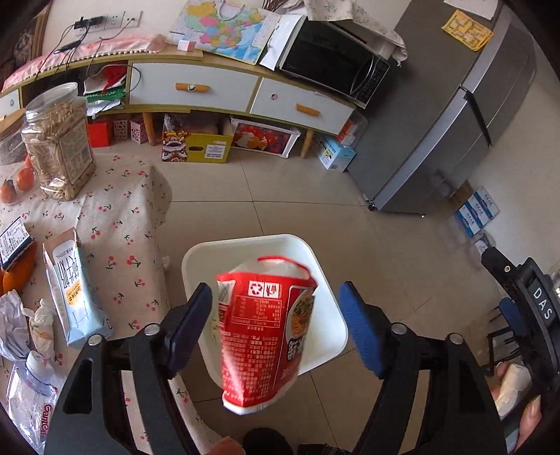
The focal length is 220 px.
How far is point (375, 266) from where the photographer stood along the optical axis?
35.22 inches

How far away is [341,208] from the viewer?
3.437 feet

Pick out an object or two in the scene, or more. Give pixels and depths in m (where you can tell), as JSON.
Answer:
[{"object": "white bin", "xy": [329, 315]}, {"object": "red noodle cup", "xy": [264, 341], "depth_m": 0.114}]

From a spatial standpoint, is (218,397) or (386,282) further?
(386,282)

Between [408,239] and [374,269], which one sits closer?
[374,269]

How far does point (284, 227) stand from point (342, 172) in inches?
26.62

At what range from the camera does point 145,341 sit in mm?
69

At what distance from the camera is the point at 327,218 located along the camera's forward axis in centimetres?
96.0

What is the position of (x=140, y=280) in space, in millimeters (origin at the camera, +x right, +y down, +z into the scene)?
(-204, 73, 272)

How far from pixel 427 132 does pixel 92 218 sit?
108.2 centimetres

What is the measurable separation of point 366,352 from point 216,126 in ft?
3.51

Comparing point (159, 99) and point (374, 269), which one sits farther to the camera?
point (374, 269)

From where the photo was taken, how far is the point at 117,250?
0.878 ft

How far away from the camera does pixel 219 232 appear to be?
28.32 inches

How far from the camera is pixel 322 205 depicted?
1.00 metres

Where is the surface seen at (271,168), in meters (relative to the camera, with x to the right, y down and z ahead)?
(-0.024, -0.307, 1.026)

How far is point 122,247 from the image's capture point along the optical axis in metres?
0.28

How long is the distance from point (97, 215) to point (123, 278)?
0.422 ft
